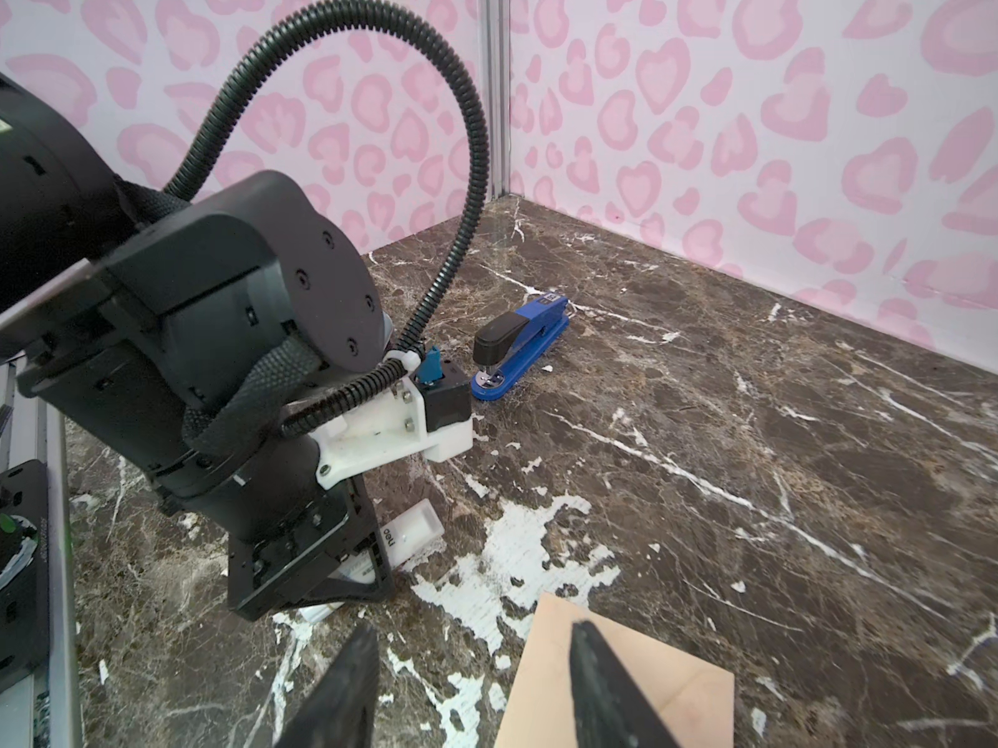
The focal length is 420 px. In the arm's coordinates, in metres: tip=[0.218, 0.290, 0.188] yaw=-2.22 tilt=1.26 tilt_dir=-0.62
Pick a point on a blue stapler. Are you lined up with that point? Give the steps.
Blue stapler: at (514, 338)
Where the gripper would land if lowered vertically: (498, 739)
Offset right in the picture ≈ 0.032 m
Offset up in the picture ≈ 0.273 m
Picture right, in the arm's axes = (cos(yaw), sin(yaw)) = (cos(-2.22), sin(-2.22)) = (-0.605, -0.797)
Picture up, in the arm's axes = (-sin(yaw), cos(yaw)) = (0.797, -0.605)
Move = offset right × picture right + offset up × picture up = 0.032 × (-0.605, -0.797) + 0.273 × (0.797, -0.605) = (0.198, -0.191) m
Goal = tip + move = (0.218, 0.290) + (0.198, -0.191) = (0.416, 0.099) m
Distance to move = √(0.198² + (-0.191)²) = 0.275 m
Lined up (within 0.02 m)? 0.275 ≥ 0.02, so no
